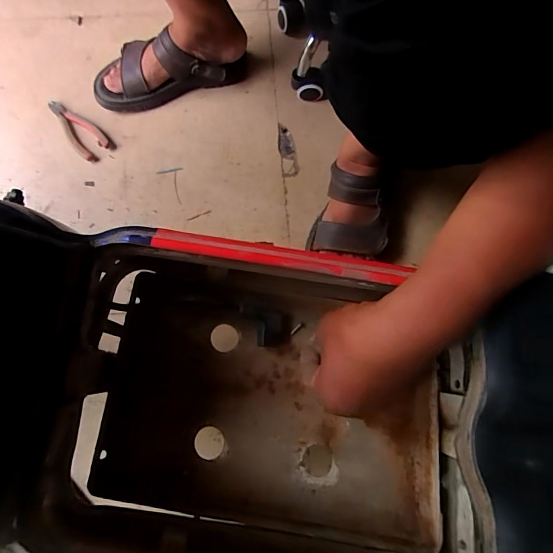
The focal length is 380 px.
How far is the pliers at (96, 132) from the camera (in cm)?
67.1
